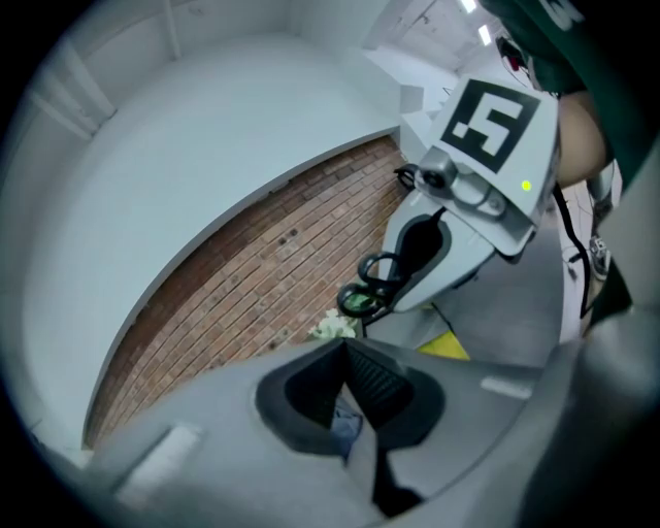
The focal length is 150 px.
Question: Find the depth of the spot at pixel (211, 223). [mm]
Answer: 524 mm

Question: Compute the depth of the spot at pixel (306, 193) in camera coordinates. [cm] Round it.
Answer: 78 cm

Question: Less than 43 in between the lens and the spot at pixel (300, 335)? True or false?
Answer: true

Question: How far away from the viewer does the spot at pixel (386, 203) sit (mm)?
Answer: 949 mm

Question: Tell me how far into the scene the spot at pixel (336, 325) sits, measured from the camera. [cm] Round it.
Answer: 55 cm

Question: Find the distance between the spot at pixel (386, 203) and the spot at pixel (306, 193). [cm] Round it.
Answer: 51 cm

